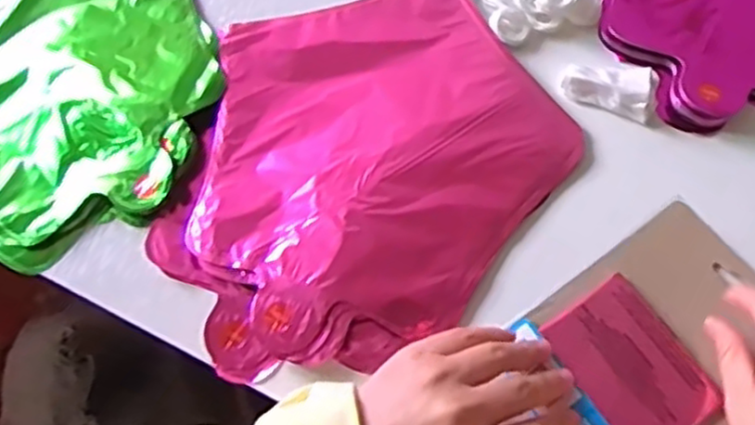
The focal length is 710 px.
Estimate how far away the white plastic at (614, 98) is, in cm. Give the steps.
Endpoints: (558, 85), (655, 97)
Actual size ≈ 6.4 cm
Size in the image = √((655 − 558)² + (97 − 85)²) = 98 px
Distance = focal length × actual size / size in the image = 710 × 6.4 / 98 = 46.4 cm
